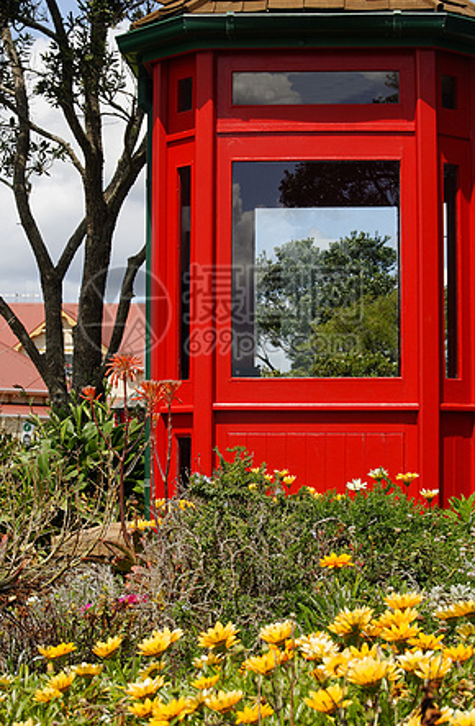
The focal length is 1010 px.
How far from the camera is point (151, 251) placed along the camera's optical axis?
6.71 m

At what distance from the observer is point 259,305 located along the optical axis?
6.45m

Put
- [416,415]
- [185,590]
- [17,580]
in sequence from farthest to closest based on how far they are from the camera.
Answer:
1. [416,415]
2. [17,580]
3. [185,590]

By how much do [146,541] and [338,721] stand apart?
288cm

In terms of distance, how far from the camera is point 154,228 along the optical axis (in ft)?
21.8

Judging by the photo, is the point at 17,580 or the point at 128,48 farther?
the point at 128,48

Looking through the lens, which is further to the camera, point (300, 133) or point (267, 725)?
point (300, 133)

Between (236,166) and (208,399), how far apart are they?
58.1 inches

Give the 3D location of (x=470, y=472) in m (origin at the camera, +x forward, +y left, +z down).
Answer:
(6.47, -1.48, 0.70)

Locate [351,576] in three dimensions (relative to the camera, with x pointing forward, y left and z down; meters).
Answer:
(4.03, -0.45, 0.84)

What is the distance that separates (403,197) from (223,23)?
1.55 meters

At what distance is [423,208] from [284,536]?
2.81m

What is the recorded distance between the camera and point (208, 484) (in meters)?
4.83

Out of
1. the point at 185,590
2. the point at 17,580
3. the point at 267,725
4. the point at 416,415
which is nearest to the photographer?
the point at 267,725

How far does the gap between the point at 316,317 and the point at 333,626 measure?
169 inches

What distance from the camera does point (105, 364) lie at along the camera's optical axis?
1336cm

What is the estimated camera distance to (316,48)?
6260mm

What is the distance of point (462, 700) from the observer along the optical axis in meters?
2.57

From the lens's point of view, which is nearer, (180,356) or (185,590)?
(185,590)

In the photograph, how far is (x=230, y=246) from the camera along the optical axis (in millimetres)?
6322

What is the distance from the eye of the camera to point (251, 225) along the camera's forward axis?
252 inches

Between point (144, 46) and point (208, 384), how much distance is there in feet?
7.43

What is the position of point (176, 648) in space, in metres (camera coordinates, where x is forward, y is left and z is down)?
(3.57, 0.21, 0.99)
